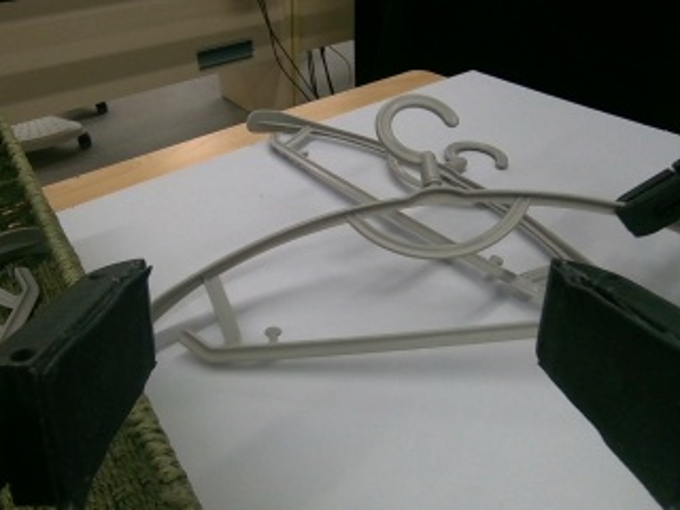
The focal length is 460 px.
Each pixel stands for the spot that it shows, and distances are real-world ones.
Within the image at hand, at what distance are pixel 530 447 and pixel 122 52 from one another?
1464 millimetres

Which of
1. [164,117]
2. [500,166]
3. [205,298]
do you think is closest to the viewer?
[205,298]

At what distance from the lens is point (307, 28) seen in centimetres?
164.1

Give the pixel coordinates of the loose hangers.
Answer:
(385, 130)

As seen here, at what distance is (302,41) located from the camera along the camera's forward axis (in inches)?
65.22

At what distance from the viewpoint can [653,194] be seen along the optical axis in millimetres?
304

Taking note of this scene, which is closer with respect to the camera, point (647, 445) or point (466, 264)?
point (647, 445)

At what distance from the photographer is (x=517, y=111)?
1.946 ft

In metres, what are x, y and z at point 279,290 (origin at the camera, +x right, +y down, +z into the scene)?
(-0.045, 0.026, 0.339)

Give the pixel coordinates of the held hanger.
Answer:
[326, 219]

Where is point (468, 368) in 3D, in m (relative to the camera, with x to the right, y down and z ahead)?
(0.079, 0.070, 0.292)

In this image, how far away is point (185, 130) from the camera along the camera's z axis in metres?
1.87

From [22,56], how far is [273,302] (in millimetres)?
1269

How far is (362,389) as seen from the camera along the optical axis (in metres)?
0.28

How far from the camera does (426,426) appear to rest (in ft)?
0.85

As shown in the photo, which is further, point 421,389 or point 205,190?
point 205,190

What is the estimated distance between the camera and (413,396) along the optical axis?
0.28 meters

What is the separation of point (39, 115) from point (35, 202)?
4.301 ft

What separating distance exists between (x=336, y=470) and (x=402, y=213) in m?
0.23
